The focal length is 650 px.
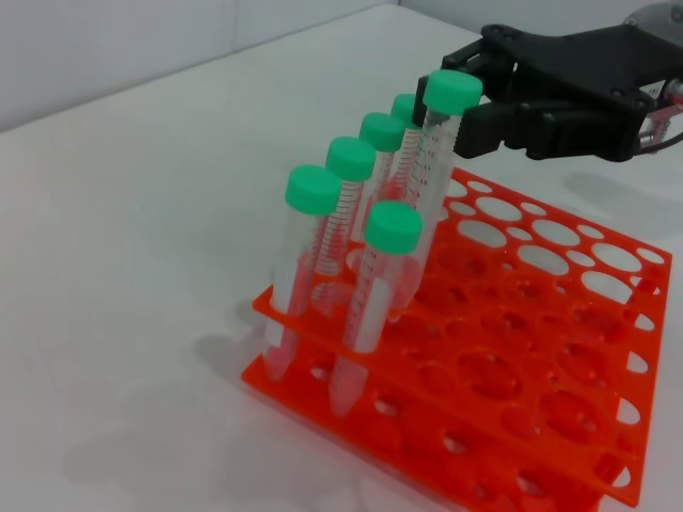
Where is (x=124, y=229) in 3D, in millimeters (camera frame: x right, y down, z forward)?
(-124, -17, 387)

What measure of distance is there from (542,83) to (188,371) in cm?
20.7

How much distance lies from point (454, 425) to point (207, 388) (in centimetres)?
11.7

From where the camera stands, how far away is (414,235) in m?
0.235

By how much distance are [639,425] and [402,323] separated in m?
0.105

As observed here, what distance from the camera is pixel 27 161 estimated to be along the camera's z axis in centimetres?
42.2

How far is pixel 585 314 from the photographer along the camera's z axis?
354 mm

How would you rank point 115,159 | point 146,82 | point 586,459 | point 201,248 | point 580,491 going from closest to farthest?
point 586,459 < point 580,491 < point 201,248 < point 115,159 < point 146,82

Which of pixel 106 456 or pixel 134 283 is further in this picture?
pixel 134 283

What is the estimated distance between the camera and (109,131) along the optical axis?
0.474 metres

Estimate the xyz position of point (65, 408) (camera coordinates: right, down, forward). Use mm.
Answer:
(-115, 64, 281)

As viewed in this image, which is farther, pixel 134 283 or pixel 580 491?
pixel 134 283

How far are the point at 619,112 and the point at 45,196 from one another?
31.9 cm

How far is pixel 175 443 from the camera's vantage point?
279mm

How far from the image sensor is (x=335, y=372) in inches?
11.20

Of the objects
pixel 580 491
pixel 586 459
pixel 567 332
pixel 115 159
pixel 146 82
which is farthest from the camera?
pixel 146 82

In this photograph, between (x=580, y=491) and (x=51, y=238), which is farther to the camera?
(x=51, y=238)

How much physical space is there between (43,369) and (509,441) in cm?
20.3

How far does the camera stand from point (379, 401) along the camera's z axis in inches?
12.43

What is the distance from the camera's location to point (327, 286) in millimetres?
308

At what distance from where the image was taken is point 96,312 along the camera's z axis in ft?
1.082

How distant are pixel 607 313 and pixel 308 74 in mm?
402

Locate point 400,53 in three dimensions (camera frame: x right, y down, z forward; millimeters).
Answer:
(77, -238, 755)
